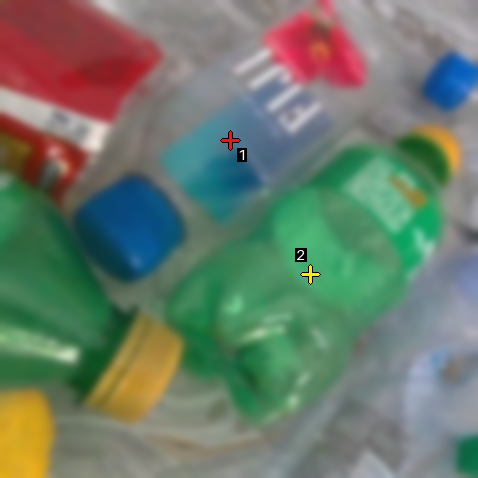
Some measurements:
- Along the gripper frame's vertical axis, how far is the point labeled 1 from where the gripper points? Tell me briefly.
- Looks like 0.020 metres up.
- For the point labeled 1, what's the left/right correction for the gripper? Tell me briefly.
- About 0.027 metres left.
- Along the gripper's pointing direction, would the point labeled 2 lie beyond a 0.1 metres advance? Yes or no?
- no
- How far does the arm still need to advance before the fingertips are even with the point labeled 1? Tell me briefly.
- 0.100 metres in the pointing direction.
